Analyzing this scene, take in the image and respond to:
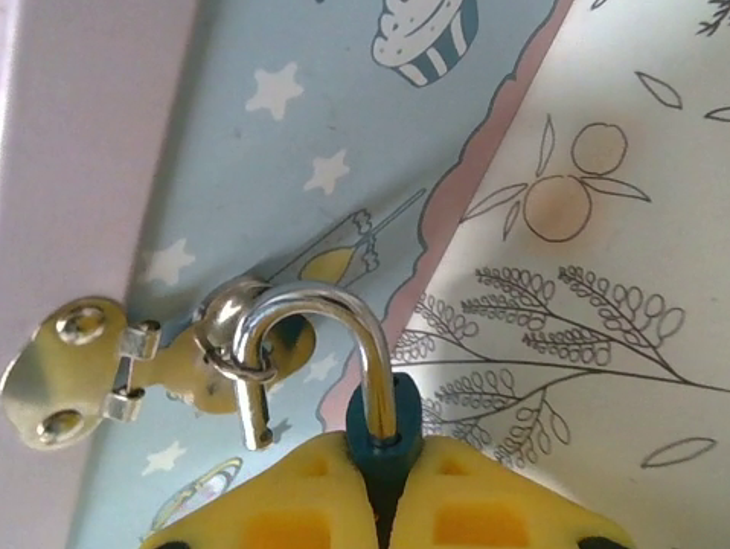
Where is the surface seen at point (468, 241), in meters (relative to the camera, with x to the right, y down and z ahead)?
(0.018, -0.006, 0.106)

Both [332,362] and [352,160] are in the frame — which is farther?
[332,362]

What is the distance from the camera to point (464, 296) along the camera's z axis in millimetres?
107

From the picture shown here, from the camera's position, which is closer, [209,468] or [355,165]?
[355,165]

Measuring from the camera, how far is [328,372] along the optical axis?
114mm

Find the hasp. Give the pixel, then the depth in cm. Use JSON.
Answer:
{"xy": [83, 375], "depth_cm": 7.9}

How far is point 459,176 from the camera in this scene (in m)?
0.101

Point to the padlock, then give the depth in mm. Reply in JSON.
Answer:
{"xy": [381, 430], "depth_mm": 86}

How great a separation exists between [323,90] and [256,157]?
0.012 m

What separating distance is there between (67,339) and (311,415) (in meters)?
0.055

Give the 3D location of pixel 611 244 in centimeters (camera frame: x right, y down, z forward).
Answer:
(3.6, -0.4, 8.7)

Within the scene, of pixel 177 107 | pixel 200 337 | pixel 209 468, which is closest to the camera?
pixel 177 107

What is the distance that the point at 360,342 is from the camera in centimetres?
8.6

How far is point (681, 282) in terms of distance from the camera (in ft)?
0.261

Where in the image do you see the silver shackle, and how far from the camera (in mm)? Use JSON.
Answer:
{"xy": [375, 354], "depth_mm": 86}

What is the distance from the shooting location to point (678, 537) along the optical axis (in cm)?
8.3

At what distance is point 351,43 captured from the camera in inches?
2.91

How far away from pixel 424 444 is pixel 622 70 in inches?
2.41

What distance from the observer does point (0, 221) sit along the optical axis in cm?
6.2

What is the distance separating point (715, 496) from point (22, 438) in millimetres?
92
